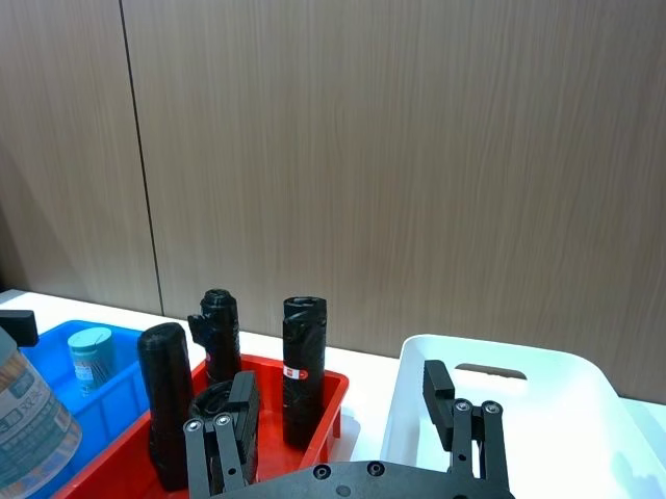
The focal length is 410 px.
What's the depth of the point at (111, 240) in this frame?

72.4 cm

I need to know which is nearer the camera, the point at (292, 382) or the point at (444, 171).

the point at (292, 382)

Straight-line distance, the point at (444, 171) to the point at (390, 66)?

14.5 cm

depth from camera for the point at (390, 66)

49.8 cm

